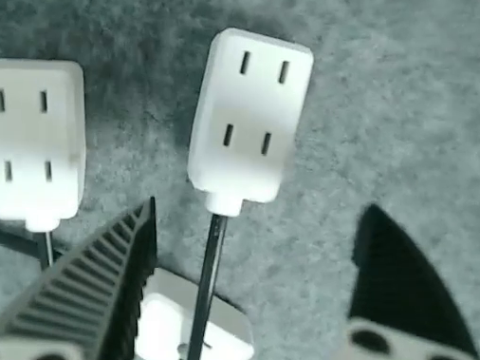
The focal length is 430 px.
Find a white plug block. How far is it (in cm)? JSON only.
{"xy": [27, 101], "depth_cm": 12.7}
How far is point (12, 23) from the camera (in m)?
0.137
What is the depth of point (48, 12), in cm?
13.7
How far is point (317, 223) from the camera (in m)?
0.172
